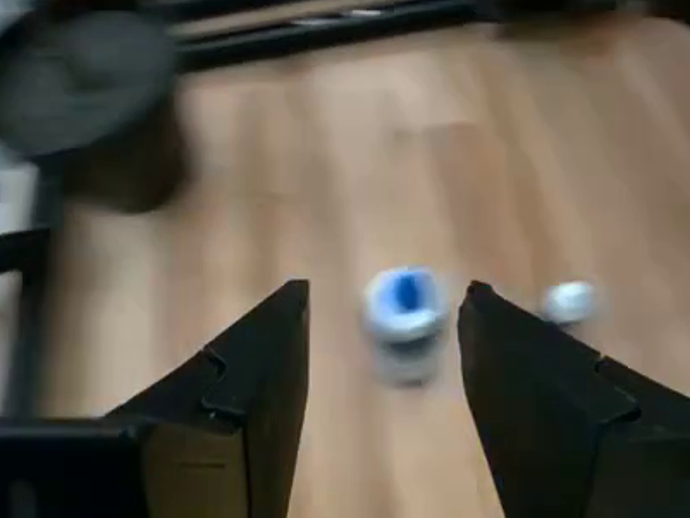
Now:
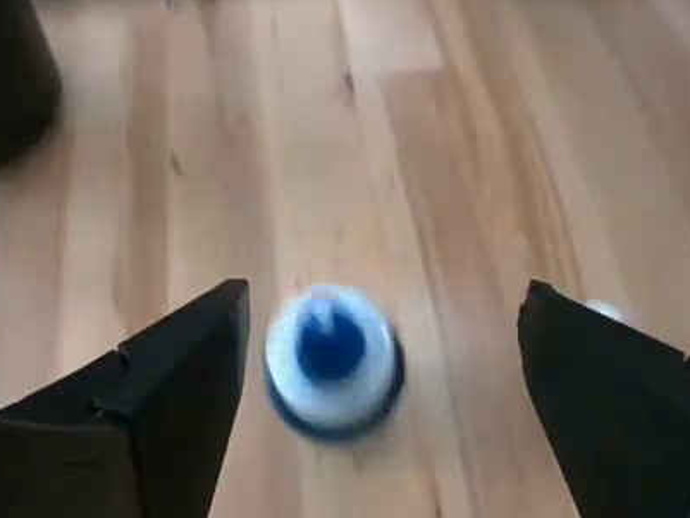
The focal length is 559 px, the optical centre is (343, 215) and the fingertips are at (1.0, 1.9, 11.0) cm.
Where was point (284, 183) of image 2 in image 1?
[357, 208]
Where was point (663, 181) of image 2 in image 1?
[628, 203]
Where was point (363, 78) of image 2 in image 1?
[410, 133]
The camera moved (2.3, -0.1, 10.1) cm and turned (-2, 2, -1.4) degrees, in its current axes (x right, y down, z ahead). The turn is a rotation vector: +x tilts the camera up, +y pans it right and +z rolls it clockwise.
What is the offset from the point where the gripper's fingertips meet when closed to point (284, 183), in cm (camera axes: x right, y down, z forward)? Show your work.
In image 1: (357, 208)
Lens distortion: small
Without the rotation = (357, 208) rotated by (2, -2, 1.4) degrees = (338, 189)
Shift in x = 338 - 284 = 54 px
Pixels from centre = 338 - 343 = -5 px
Depth = (focal length * move right - pixels from centre * move ahead) / shift = (559 * 2.3 - (-5) * 10.1) / 54 = (1285.7 - (-50.5)) / 54 = 1336.2 / 54 = 24.7 cm
Right of the camera = (x - centre x) * depth / focal length = (284 - 343) * 24.7 / 559 = -2.6 cm
Down from the camera = (y - centre y) * depth / focal length = (183 - 215) * 24.7 / 559 = -1.4 cm
From the fingertips = (right, down, depth) - fingertips = (-2.6, -1.4, 24.7) - (1.0, 1.9, 11.0) = (-3.6, -3.3, 13.7) cm
Would the fingertips close on that exact spot? no
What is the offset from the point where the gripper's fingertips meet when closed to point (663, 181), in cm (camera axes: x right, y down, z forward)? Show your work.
In image 1: (628, 203)
Lens distortion: small
Without the rotation = (628, 203) rotated by (2, -2, 1.4) degrees = (605, 190)
Shift in x = 605 - 663 = -58 px
Pixels from centre = 605 - 343 = 262 px
Depth = (focal length * move right - pixels from centre * move ahead) / shift = (559 * 2.3 - 262 * 10.1) / (-58) = (1285.7 - 2646.2) / (-58) = -1360.5 / (-58) = 23.5 cm
Right of the camera = (x - centre x) * depth / focal length = (663 - 343) * 23.5 / 559 = 13.5 cm
Down from the camera = (y - centre y) * depth / focal length = (181 - 215) * 23.5 / 559 = -1.4 cm
From the fingertips = (right, down, depth) - fingertips = (13.5, -1.4, 23.5) - (1.0, 1.9, 11.0) = (12.5, -3.3, 12.5) cm
Would the fingertips close on that exact spot? no
